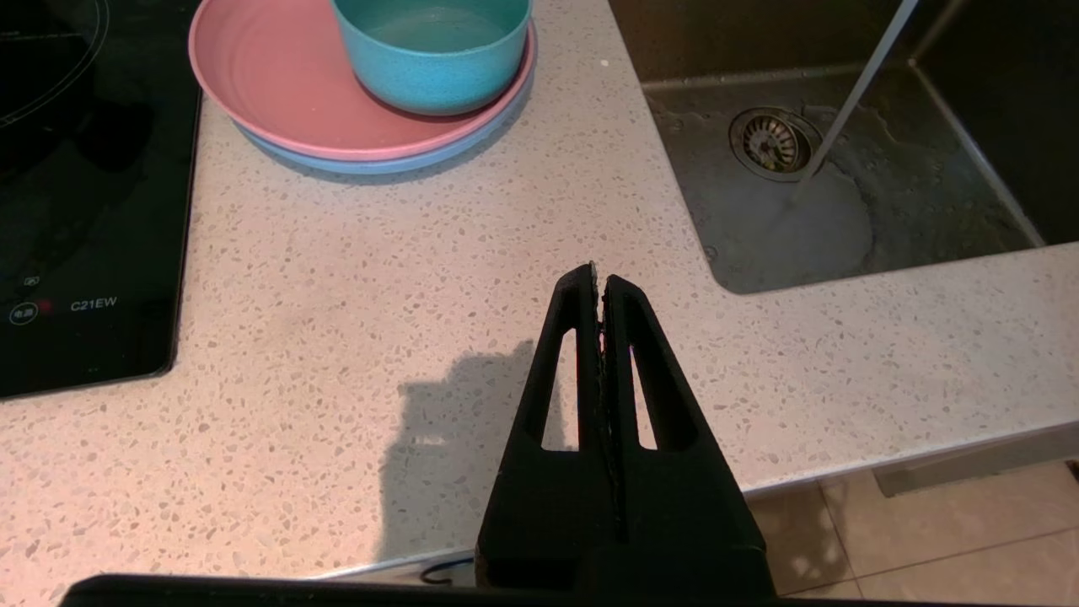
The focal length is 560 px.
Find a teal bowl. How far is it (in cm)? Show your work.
Location: (414, 61)
Endpoints: (349, 57), (521, 57)
Size in pixels = 521 − 349 = 172 px
Real size ≈ 9.6 cm
Depth = focal length × real size ÷ size in pixels = 560 × 9.6 ÷ 172 = 31.3 cm
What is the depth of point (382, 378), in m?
0.28
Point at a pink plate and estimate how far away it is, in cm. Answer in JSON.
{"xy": [271, 66], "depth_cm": 34.3}
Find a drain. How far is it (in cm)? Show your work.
Location: (773, 136)
Endpoints: (734, 120), (808, 162)
Size in pixels = √((808 − 734)² + (162 − 120)²) = 85 px
Real size ≈ 10.4 cm
Depth = focal length × real size ÷ size in pixels = 560 × 10.4 ÷ 85 = 68.5 cm
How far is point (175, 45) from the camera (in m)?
0.37
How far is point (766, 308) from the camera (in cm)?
31.9
